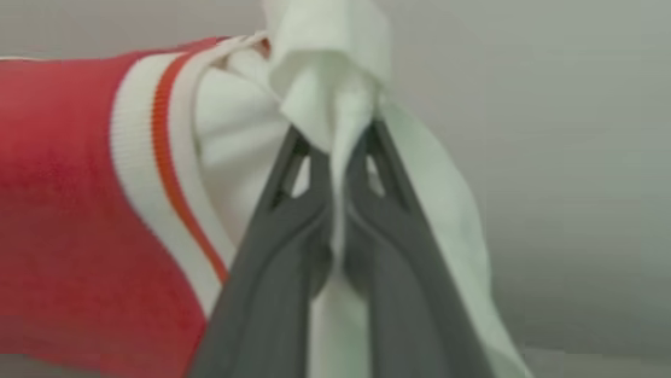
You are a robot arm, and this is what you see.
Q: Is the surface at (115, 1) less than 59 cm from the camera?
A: yes
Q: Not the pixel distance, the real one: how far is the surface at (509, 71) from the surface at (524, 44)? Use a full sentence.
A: The real-world distance between the surface at (509, 71) and the surface at (524, 44) is approximately 2.0 cm.
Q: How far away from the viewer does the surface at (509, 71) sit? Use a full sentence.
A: From the lens, the surface at (509, 71) is about 34.6 cm away.
